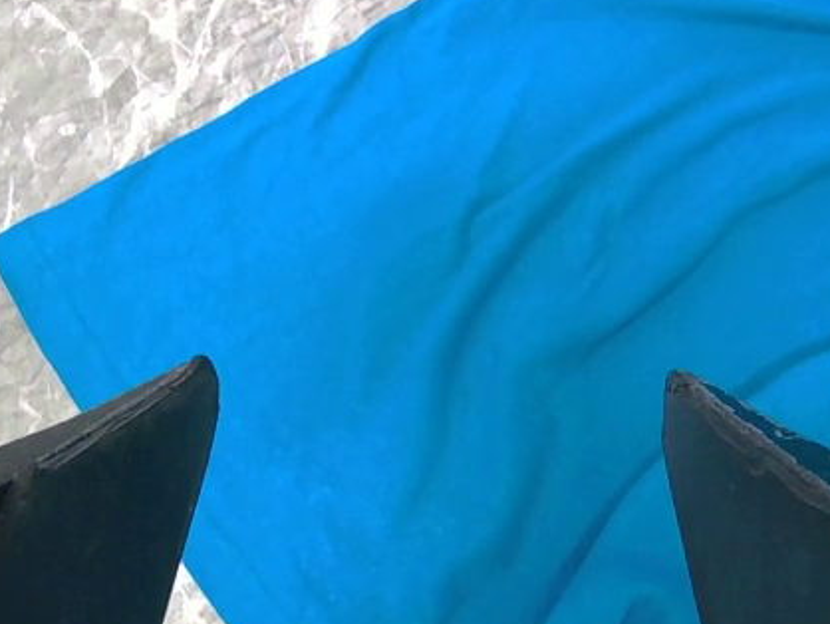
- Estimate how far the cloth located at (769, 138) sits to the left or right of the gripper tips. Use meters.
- right by 0.14m
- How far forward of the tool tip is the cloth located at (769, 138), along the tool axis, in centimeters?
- approximately 20cm
